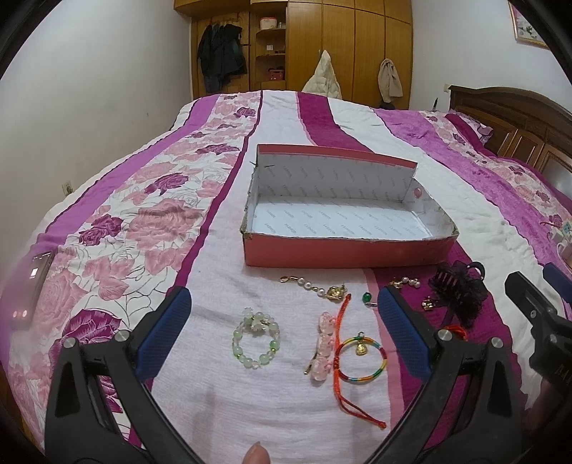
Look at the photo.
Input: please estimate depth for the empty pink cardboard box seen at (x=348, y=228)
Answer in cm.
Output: Along the camera's viewing axis, the empty pink cardboard box seen at (x=348, y=228) is 29.3 cm out.
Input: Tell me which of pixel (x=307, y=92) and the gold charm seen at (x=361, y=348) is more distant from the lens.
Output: Comparing the gold charm seen at (x=361, y=348) and pixel (x=307, y=92), the more distant object is pixel (x=307, y=92).
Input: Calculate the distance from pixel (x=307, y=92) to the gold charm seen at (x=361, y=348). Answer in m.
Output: distance from pixel (x=307, y=92) to the gold charm seen at (x=361, y=348) is roughly 2.543 m
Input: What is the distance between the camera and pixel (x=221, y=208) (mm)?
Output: Along the camera's viewing axis, pixel (x=221, y=208) is 319 mm out.
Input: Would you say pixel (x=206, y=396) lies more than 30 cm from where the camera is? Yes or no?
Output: No
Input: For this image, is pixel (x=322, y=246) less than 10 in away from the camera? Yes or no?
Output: Yes
